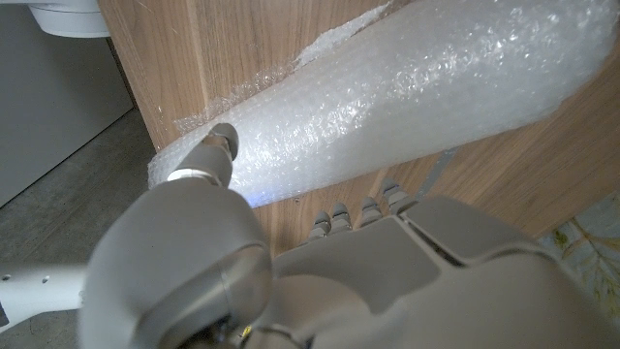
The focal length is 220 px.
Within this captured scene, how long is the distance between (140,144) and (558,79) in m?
1.488

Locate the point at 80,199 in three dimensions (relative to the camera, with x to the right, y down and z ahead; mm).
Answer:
(-982, 77, 943)

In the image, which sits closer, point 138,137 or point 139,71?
point 139,71

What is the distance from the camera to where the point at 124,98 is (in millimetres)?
1290

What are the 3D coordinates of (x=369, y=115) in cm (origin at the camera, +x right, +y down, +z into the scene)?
(5.1, -4.7, 17.1)

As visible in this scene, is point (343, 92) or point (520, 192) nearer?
point (343, 92)

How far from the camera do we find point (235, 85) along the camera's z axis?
289 mm

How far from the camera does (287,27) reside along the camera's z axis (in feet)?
0.787

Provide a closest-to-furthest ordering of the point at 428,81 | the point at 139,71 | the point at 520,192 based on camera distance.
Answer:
the point at 428,81 < the point at 139,71 < the point at 520,192

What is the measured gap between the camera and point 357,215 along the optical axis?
1.414ft

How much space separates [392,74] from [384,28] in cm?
4.2

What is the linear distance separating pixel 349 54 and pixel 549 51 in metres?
0.125

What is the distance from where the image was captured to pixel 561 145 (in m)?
0.289

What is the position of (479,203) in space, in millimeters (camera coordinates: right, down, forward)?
(300, 37, 373)

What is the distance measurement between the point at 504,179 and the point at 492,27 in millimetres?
289

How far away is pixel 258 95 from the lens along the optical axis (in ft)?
0.763

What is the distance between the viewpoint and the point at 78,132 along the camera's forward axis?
1087 millimetres

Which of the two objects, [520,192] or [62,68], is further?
[62,68]

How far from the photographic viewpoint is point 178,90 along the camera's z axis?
30.5 cm

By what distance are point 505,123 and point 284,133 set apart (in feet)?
0.574

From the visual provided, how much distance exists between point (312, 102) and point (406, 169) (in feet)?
0.741

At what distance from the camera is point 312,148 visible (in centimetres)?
19.7

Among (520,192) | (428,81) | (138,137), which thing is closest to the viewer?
(428,81)
